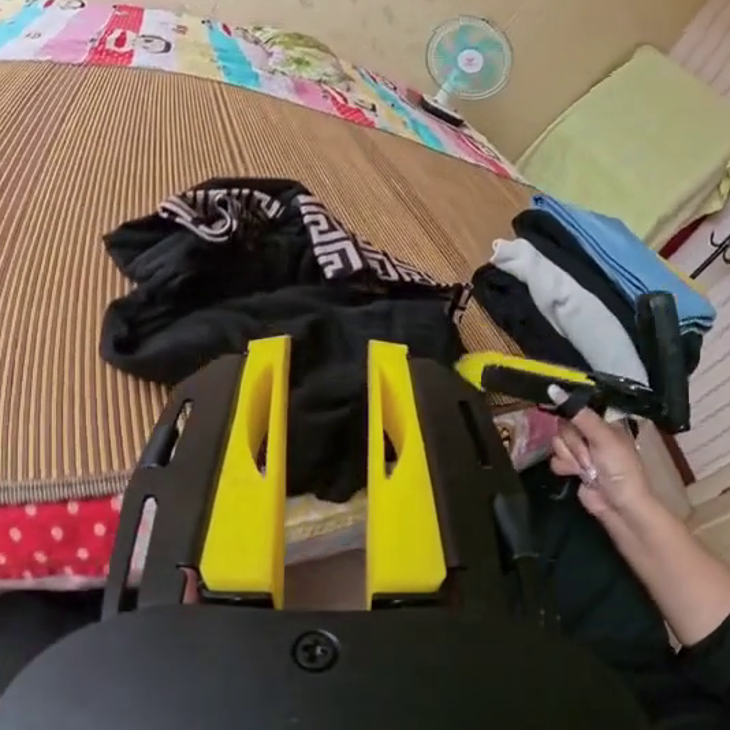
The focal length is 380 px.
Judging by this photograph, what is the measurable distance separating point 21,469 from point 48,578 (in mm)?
72

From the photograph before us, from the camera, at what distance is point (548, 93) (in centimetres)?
168.4

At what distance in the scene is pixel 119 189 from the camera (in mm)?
348

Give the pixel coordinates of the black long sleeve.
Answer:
(275,304)

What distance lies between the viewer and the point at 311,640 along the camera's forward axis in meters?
0.049

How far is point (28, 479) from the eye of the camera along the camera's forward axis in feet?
0.566

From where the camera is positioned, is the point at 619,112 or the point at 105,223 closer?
the point at 105,223

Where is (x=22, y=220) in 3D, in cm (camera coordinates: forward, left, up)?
(26.5, 33.2, 13.9)

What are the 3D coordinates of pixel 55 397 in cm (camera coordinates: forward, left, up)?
(20.8, 20.9, -2.4)

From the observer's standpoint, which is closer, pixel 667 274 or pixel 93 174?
pixel 93 174

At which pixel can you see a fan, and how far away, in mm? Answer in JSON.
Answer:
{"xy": [470, 58], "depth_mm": 1190}

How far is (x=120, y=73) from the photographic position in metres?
0.507

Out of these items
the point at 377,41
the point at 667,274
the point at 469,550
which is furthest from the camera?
the point at 377,41

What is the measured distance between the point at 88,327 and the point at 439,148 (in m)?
1.099

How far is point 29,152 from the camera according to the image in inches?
12.26

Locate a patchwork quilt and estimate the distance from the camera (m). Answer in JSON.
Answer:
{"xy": [41, 537], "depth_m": 0.166}

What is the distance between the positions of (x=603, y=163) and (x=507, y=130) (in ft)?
1.855

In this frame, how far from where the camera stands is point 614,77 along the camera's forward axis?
1.599 meters

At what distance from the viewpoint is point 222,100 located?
1.950 feet

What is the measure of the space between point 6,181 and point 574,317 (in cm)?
73.4
